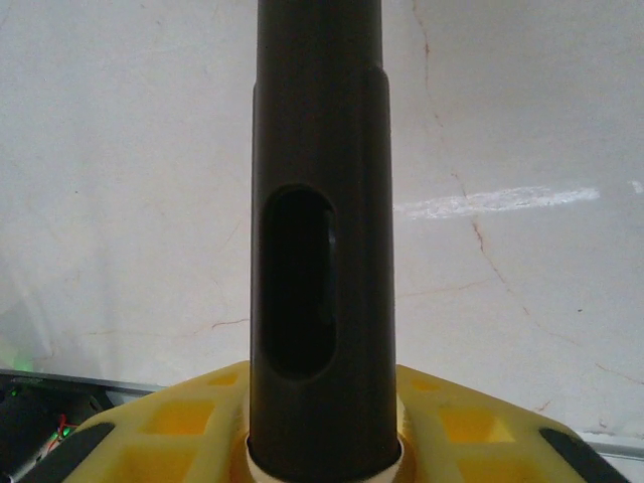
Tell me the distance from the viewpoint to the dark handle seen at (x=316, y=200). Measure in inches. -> 2.3 in
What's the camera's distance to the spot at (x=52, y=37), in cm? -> 18.5 cm
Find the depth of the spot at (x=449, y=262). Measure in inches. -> 6.9 in
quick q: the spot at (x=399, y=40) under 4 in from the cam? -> no
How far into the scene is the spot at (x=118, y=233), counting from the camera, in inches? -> 9.4 in
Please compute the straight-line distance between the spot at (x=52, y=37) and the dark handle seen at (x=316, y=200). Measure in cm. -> 20.0 cm
